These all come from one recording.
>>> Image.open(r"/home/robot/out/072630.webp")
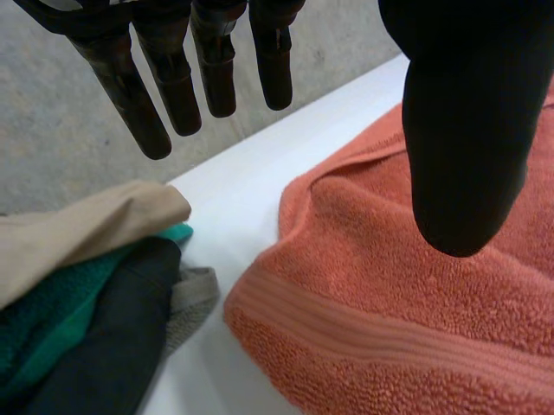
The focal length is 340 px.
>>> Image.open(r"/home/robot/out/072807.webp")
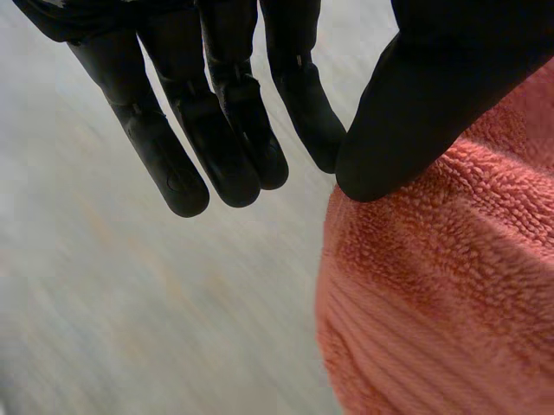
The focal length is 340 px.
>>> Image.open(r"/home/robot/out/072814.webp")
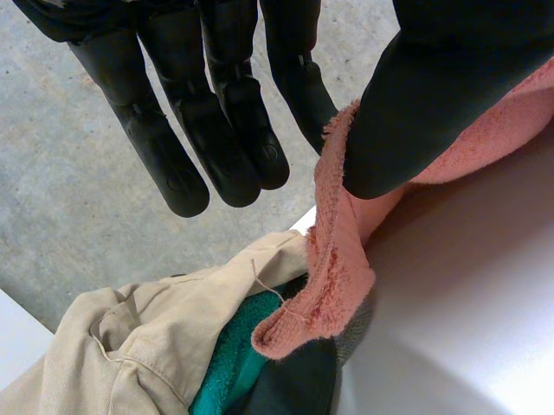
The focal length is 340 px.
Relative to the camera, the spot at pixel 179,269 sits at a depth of 60 centimetres.
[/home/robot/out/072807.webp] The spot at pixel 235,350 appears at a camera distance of 48 centimetres.
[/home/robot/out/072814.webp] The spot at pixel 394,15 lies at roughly 67 centimetres from the camera.
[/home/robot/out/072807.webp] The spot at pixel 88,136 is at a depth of 57 centimetres.
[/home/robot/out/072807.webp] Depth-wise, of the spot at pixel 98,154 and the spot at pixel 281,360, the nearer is the spot at pixel 281,360.
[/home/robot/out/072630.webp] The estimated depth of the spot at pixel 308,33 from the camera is 64 centimetres.
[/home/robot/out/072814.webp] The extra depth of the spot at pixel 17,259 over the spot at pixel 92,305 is 29 centimetres.
